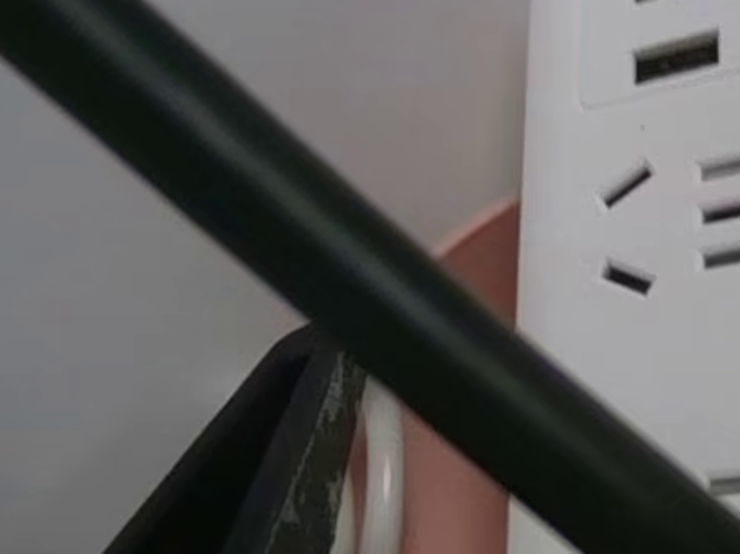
How far is the point at x=127, y=367 from where the picture was taken?
A. 19 cm
B. 36 cm
B
Along the viewing direction, how far away is the point at x=23, y=387?
A. 74 cm
B. 38 cm
B
Determine whether the point at x=89, y=359 is located at a distance greater than 70 cm from the camera.
A. No
B. Yes
A
Find out if the point at x=194, y=361 is farther than 16 cm from the camera
A. No
B. Yes
B
Between the point at x=123, y=341 and the point at x=59, y=423, how far is it? Roughly is fine.
3 cm.
Work out how far the point at x=82, y=367 is from the camera's viewpoint.
A. 9 cm
B. 37 cm
C. 4 cm
D. 18 cm
B
Estimate the camera's range to the point at x=123, y=341.
A. 21 cm
B. 13 cm
C. 36 cm
C
What's the depth of the point at x=59, y=423 in this frame?
A. 74 cm
B. 36 cm
C. 18 cm
B
